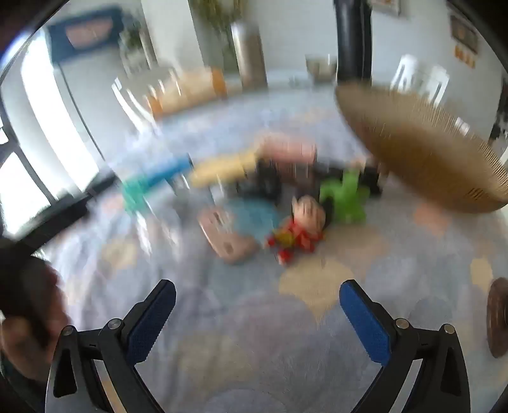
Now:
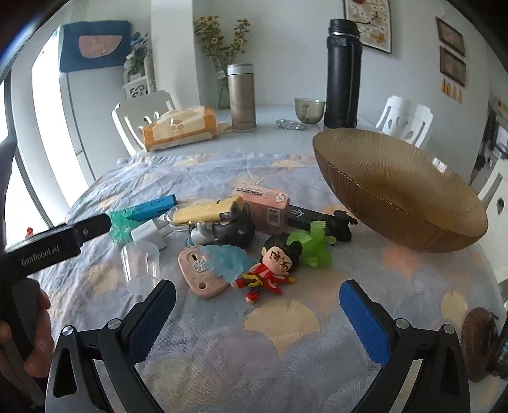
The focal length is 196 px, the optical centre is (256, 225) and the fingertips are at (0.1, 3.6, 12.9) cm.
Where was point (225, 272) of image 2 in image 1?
[253, 231]
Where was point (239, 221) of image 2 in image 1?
[264, 177]
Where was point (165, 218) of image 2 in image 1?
[182, 181]
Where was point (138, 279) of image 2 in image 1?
[159, 250]
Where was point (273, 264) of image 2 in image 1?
[306, 220]
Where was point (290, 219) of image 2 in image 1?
[317, 173]
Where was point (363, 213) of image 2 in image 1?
[391, 169]
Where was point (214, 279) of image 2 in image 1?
[242, 239]
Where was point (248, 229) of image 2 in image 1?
[275, 185]
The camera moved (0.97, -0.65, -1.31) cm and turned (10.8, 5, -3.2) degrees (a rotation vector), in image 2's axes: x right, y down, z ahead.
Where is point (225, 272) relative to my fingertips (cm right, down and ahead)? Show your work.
In image 1: (253, 231)
Lens distortion: too large to triangulate
Depth: about 14.7 cm
Right of the camera = (x - centre x) * depth / focal length = (225 - 256) * 14.7 / 196 = -2.3 cm
Down from the camera = (y - centre y) * depth / focal length = (272 - 225) * 14.7 / 196 = 3.5 cm
Offset = (right, down, depth) - fingertips = (-2.3, 3.5, 14.7) - (0.1, 3.6, 12.9) = (-2.4, -0.1, 1.8) cm
Between the fingers? no
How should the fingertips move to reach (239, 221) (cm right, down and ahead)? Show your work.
In image 1: (264, 177)
Lens distortion: small
With the camera's turn undone = (264, 177) rotated by (-10.8, -5, 3.2) degrees = (248, 215)
Parallax in x = 248 - 239 = 9 px, too small to triangulate
Depth: about 16.6 cm
Right of the camera = (x - centre x) * depth / focal length = (239 - 256) * 16.6 / 196 = -1.4 cm
Down from the camera = (y - centre y) * depth / focal length = (221 - 225) * 16.6 / 196 = -0.3 cm
Offset = (right, down, depth) - fingertips = (-1.4, -0.3, 16.6) - (0.1, 3.6, 12.9) = (-1.5, -3.9, 3.7) cm
Between the fingers? no
